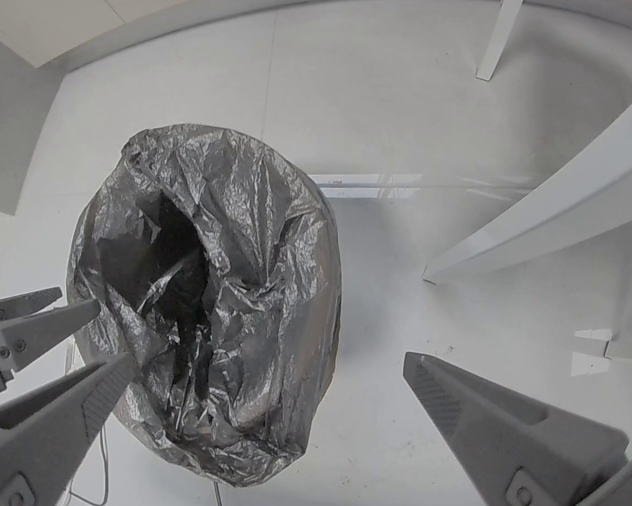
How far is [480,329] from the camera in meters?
0.382

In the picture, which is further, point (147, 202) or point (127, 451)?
point (127, 451)

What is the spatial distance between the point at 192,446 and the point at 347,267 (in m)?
0.307

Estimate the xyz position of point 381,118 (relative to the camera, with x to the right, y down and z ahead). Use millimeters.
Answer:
(116, -220, 449)

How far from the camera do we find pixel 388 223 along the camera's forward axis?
423 millimetres

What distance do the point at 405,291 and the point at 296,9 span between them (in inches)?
24.90

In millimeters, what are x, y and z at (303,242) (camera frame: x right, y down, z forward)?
(-8, -6, 179)

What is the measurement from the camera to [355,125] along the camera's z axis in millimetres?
453

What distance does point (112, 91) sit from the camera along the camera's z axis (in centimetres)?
56.1

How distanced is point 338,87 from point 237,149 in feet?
1.196

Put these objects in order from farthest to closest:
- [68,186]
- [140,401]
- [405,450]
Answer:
[68,186] > [405,450] > [140,401]

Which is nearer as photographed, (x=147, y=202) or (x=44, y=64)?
(x=147, y=202)

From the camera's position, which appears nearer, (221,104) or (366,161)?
(366,161)

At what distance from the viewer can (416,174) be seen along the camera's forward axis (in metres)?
0.427

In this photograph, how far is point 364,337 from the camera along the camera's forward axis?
1.318ft

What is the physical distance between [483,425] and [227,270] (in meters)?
0.174

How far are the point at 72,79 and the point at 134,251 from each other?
90.7 centimetres

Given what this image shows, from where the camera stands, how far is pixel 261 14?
52.8 centimetres

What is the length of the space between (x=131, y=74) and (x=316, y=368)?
0.816 metres

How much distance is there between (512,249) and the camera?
0.595 feet

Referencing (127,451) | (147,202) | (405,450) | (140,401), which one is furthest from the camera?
(127,451)

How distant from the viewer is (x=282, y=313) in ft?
0.567

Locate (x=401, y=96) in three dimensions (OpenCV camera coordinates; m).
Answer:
(0.156, -0.263, 0.450)
